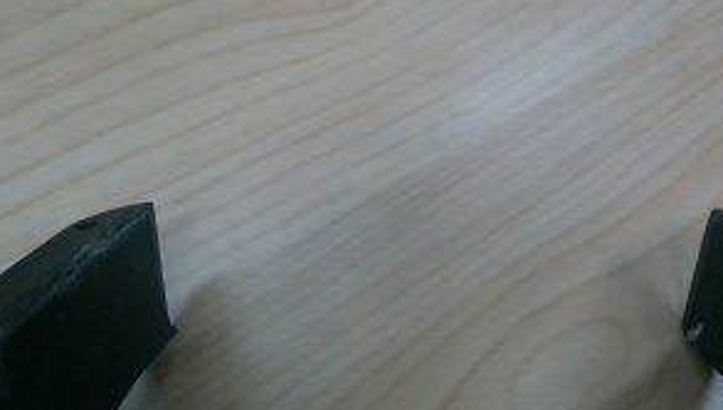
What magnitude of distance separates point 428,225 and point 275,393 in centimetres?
4.2

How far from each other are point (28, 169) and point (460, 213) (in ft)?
0.300

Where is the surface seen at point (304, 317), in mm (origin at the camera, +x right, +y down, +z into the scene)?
(-10, 21, 98)

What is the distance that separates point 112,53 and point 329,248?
0.240 feet

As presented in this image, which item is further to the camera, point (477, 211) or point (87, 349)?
point (477, 211)

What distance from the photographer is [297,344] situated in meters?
0.096

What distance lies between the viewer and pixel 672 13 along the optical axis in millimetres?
126

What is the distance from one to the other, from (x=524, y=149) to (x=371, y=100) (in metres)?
0.035

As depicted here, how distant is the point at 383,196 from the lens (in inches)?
4.27

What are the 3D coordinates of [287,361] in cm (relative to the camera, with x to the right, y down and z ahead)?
(-1.3, 2.8, 9.5)

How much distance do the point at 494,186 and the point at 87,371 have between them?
0.255ft

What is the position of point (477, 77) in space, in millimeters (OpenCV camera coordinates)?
(26, -29, 120)

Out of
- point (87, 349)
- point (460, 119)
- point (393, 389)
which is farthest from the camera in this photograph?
point (460, 119)

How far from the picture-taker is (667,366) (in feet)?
0.300

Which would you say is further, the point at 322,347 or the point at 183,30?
the point at 183,30

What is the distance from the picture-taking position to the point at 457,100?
118mm

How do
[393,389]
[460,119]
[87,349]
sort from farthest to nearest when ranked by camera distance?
[460,119] > [393,389] > [87,349]

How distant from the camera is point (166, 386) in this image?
0.310ft

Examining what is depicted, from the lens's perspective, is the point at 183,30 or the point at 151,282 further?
the point at 183,30

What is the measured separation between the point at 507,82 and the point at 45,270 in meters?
0.096

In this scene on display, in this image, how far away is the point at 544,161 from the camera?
110mm

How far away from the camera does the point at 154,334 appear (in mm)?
84

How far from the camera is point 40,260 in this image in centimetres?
6.9
